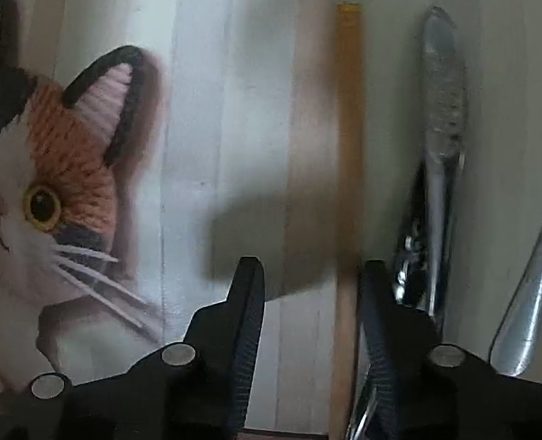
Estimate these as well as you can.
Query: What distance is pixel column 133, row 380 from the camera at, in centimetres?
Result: ~8.0 centimetres.
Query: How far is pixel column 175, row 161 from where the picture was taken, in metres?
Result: ~0.127 metres.
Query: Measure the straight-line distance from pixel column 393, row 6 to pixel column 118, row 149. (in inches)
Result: ~3.7 inches.
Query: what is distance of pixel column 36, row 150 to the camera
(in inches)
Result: ~5.2 inches.
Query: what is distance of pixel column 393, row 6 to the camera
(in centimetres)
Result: ~11.3 centimetres.
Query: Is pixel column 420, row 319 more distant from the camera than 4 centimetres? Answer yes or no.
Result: Yes.
